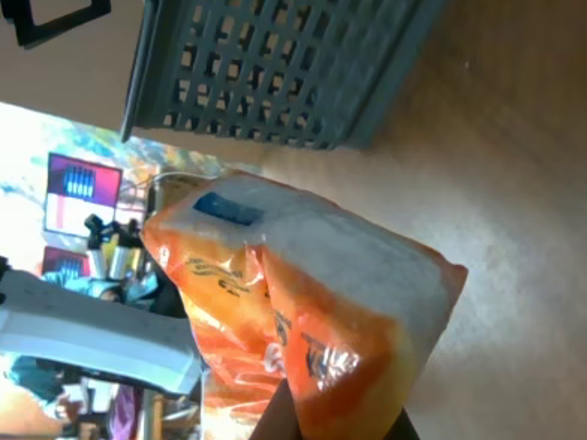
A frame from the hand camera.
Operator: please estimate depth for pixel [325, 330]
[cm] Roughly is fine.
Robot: Approximately 7 centimetres
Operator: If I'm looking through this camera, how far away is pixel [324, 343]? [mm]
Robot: Approximately 70 millimetres
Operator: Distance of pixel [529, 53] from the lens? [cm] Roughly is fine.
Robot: Approximately 39 centimetres
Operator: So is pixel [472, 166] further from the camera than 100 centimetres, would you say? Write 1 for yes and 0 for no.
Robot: 0
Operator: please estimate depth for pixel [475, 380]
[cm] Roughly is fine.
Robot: Approximately 37 centimetres
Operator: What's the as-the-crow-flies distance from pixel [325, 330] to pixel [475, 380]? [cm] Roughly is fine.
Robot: Approximately 35 centimetres
